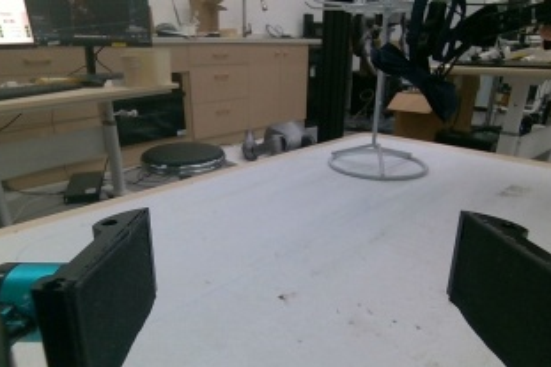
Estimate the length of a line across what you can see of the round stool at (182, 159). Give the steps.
True size ≈ 29.6 cm
Opposite edges: (142, 159), (224, 159)
Size in pixels = 224 − 142 = 82 px
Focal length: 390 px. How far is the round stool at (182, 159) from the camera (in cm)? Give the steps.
Distance from the camera = focal length × true size ÷ size in pixels = 390 × 29.6 ÷ 82 = 140.8 cm
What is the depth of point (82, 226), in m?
0.373
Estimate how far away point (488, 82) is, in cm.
346.1
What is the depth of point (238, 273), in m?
0.295
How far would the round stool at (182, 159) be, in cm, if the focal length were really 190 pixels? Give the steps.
Distance from the camera = focal length × true size ÷ size in pixels = 190 × 29.6 ÷ 82 = 68.6 cm
